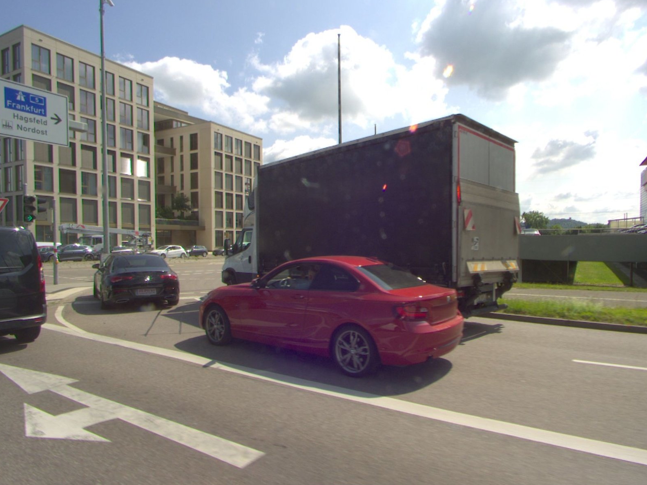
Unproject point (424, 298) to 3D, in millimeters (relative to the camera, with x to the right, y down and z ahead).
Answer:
(1171, 623, 4569)

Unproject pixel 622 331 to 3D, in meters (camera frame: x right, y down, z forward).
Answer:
(5.75, 1.65, 7.34)

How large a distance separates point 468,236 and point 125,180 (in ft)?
209

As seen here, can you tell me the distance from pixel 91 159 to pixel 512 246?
2417 inches

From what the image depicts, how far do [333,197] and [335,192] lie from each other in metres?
0.13

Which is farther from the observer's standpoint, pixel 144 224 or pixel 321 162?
pixel 144 224

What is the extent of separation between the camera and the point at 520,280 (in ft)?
25.4

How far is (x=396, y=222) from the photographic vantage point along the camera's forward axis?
7665 mm

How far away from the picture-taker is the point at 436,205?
23.0 ft

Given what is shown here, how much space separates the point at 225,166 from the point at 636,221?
67984 millimetres

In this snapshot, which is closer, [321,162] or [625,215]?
[321,162]

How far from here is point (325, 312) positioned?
16.8 feet

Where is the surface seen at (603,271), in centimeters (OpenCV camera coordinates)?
(2652, 260, 3632)

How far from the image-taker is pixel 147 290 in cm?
1004

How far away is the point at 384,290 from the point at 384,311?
291 millimetres

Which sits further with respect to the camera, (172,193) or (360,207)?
(172,193)

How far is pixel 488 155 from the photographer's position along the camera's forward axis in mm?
7230

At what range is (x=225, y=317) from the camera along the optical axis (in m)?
6.31

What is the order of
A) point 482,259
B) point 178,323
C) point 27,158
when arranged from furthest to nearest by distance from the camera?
1. point 27,158
2. point 178,323
3. point 482,259

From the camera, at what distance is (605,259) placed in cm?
1884

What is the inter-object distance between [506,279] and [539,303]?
1840 mm

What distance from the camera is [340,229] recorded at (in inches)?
348

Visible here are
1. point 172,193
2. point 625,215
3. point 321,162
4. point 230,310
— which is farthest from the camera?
point 172,193
